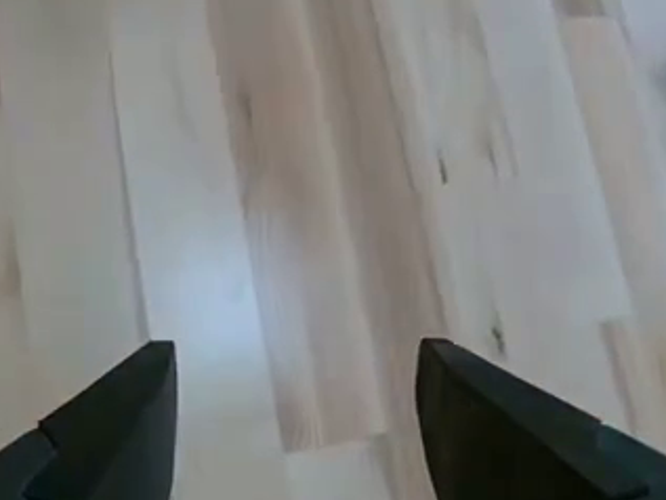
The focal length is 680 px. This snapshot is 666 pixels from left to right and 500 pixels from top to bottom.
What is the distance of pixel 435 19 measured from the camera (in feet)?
1.072

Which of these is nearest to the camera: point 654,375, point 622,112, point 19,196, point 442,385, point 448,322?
point 442,385

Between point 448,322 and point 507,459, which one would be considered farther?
point 448,322

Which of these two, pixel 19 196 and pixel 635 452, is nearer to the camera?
pixel 635 452

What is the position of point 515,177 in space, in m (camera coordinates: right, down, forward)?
(0.080, -0.032, 0.323)

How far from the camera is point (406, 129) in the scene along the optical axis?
12.11 inches

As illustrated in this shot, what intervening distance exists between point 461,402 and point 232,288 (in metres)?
0.179

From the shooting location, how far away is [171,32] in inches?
10.85

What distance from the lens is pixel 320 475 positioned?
258mm

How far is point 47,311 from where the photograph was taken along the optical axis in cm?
23.3

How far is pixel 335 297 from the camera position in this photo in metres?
0.277

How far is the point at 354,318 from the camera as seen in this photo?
27.8cm

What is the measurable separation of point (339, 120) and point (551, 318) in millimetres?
126

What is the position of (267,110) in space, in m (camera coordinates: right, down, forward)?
(-0.028, -0.058, 0.284)

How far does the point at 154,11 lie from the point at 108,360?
144 millimetres

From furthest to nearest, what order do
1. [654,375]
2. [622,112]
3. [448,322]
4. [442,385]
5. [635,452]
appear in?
1. [622,112]
2. [654,375]
3. [448,322]
4. [442,385]
5. [635,452]

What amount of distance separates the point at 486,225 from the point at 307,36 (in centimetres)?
11.3

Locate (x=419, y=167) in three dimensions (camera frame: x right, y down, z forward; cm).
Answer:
(3.6, -3.6, 30.6)

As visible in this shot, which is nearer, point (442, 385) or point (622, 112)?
point (442, 385)

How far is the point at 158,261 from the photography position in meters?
0.253

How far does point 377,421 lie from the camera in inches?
10.70

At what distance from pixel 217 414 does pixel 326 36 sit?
0.552ft

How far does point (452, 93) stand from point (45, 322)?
0.204m
